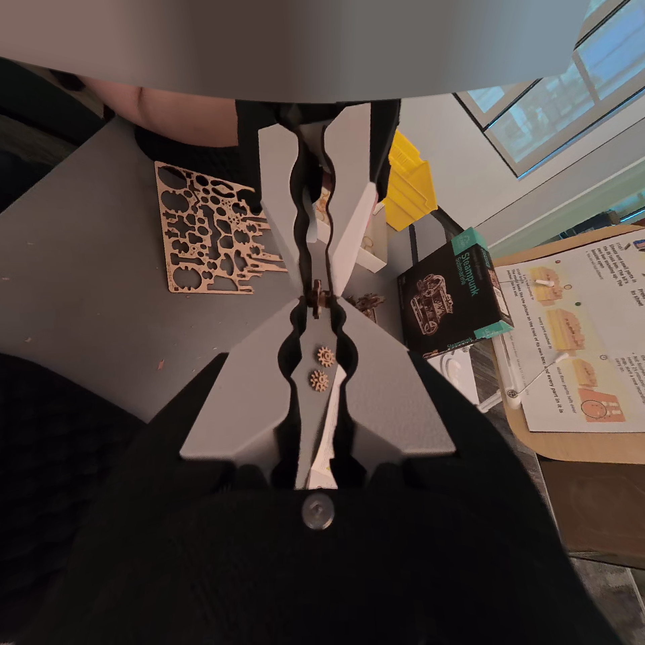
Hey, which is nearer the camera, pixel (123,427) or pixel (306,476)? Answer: The closer one is pixel (123,427).
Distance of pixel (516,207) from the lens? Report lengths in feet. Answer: Roughly 9.9 ft from the viewpoint.
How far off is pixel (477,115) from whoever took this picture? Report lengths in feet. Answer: I'd say 8.2 ft.
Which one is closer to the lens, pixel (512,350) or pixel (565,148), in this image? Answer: Closer: pixel (512,350)
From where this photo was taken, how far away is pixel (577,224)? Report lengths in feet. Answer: Estimated at 9.1 ft.
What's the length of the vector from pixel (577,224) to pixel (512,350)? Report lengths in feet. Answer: ~11.4 ft
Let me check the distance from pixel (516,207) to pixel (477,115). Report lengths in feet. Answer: Straight line: 3.6 ft.
